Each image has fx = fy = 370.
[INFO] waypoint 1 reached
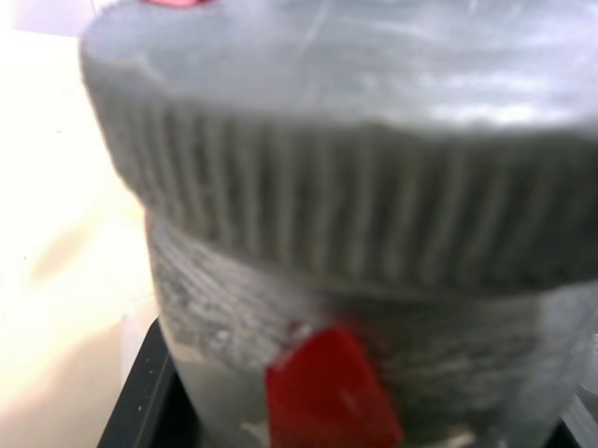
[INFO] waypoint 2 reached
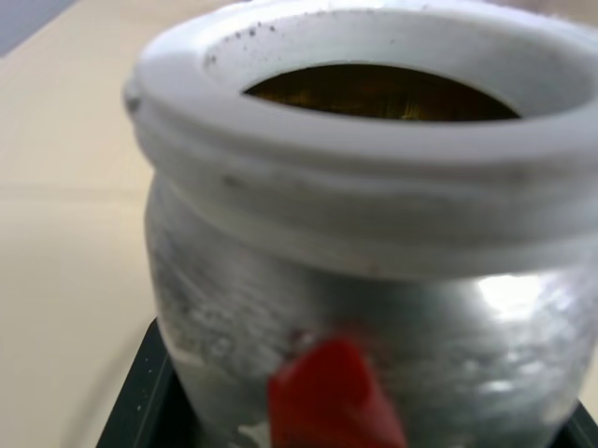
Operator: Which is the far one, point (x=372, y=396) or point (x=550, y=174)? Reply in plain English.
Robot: Out of point (x=372, y=396) and point (x=550, y=174), the one further from the camera is point (x=550, y=174).
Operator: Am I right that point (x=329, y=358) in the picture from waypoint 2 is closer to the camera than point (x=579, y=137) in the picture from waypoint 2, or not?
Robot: yes
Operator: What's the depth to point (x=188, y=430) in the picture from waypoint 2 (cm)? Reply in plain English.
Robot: As far as I can tell, point (x=188, y=430) in the picture from waypoint 2 is 6.5 cm from the camera.
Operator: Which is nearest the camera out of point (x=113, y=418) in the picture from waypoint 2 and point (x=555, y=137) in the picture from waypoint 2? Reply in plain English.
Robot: The nearer to the camera, of point (x=113, y=418) in the picture from waypoint 2 and point (x=555, y=137) in the picture from waypoint 2, is point (x=113, y=418) in the picture from waypoint 2.
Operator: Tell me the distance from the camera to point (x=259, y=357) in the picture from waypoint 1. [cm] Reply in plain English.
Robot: The range from the camera to point (x=259, y=357) in the picture from waypoint 1 is 7.5 cm.
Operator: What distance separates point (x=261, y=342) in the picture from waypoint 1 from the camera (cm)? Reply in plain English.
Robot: As far as I can tell, point (x=261, y=342) in the picture from waypoint 1 is 8.2 cm from the camera.
